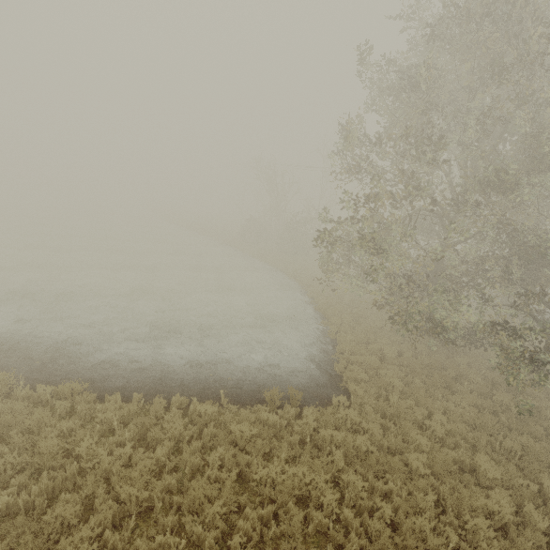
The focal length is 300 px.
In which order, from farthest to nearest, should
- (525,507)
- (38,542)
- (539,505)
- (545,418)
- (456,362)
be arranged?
(456,362)
(545,418)
(539,505)
(525,507)
(38,542)

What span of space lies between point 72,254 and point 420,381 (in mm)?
24607

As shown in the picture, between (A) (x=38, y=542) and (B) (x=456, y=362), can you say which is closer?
(A) (x=38, y=542)

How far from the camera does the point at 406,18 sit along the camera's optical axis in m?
12.0

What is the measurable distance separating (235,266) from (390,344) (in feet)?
55.4

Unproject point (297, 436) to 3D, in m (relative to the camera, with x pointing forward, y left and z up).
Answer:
(7.71, -0.60, -4.16)

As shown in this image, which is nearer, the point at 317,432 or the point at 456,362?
the point at 317,432

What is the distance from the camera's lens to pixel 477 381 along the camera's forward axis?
40.1 feet

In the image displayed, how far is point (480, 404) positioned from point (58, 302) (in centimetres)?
1805

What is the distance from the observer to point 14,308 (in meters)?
13.0

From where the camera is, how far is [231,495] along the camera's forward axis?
5.76 meters

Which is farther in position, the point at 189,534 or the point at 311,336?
the point at 311,336

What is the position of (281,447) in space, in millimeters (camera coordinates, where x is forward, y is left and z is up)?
(7695, -165, -4407)

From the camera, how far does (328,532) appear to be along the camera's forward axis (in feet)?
18.3

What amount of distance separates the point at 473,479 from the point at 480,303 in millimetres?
7250

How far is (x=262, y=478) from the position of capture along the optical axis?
637 centimetres

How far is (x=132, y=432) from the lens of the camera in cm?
715

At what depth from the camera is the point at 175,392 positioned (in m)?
9.14

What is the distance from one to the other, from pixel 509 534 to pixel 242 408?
20.7 ft

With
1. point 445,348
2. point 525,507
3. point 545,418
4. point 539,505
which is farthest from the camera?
point 445,348

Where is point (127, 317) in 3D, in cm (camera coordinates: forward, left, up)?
(1388, 670, -194)
